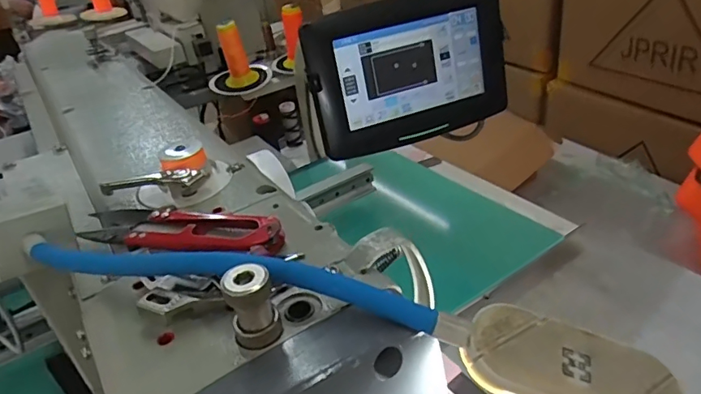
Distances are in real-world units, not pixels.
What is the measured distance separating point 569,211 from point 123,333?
1117 mm

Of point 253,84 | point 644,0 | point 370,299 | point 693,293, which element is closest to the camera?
point 370,299

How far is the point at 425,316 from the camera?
18.1cm

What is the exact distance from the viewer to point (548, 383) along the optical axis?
0.171m

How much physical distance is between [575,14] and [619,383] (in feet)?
4.290

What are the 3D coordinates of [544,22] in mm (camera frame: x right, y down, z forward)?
(525, -472, 1360)

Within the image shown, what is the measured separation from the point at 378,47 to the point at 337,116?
0.076 meters

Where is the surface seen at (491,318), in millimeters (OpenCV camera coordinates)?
(51, 44, 182)

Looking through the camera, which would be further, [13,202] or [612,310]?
[612,310]

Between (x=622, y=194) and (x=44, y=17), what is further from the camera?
(x=44, y=17)

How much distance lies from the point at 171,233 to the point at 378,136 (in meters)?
0.307

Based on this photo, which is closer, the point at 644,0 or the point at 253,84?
the point at 253,84

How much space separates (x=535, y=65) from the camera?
1.437 meters

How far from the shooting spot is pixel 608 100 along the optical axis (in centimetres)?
126.0

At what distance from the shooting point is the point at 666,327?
0.478 meters

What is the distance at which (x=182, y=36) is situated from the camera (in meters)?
1.543

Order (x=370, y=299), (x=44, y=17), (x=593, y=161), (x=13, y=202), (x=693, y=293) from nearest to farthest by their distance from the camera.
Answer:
(x=370, y=299) → (x=13, y=202) → (x=693, y=293) → (x=593, y=161) → (x=44, y=17)

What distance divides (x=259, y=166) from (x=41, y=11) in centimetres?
137.6

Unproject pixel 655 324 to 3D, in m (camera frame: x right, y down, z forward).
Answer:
(0.293, 0.123, 0.483)

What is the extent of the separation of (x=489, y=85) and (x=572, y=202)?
71.6 centimetres

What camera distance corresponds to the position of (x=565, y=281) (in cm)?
55.1

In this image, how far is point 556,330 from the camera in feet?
0.600

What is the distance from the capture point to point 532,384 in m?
0.170
